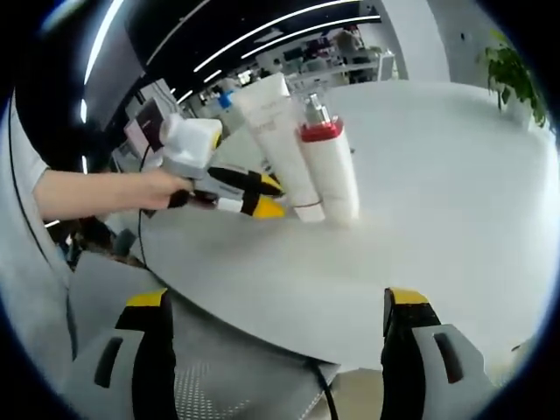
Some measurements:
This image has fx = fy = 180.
The distance between the camera and the point at (304,117) comes out to 15.2 cm.
Seen from the camera, of the point at (255,170) and the point at (397,258) the further one is the point at (255,170).
Given the point at (298,211) and the point at (235,299), the farther one from the lens is the point at (298,211).
In this photo, of the point at (258,71) and the point at (352,192), the one closer to the camera is the point at (352,192).
The Euclidean distance from the point at (397,258) to the point at (258,71) measures 565.2 cm.
The distance separating the point at (235,299) and the point at (255,170) is roughly 31.8 cm.
